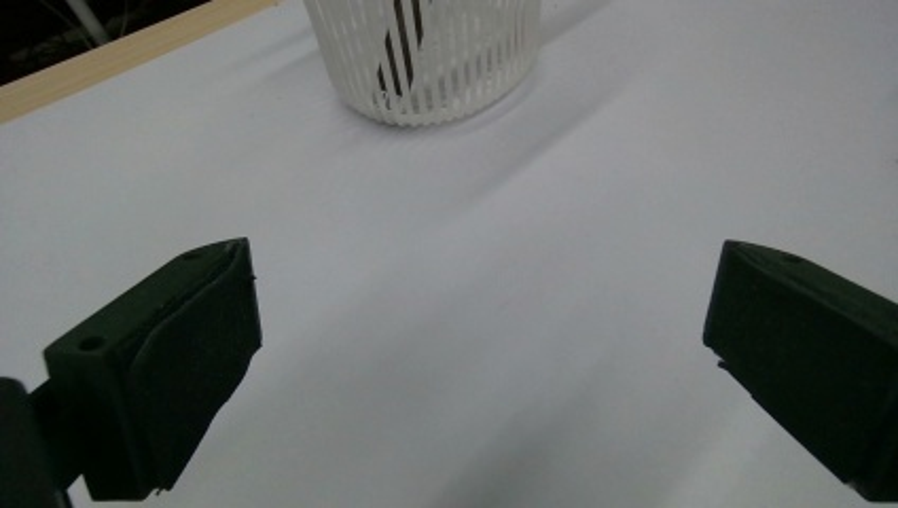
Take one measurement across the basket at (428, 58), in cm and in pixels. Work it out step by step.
Real size ≈ 11.4 cm
Opposite edges: (325, 63), (532, 63)
Size in pixels = 532 − 325 = 207 px
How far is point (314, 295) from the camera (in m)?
0.19
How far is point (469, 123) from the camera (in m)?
0.25
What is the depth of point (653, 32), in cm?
29.5
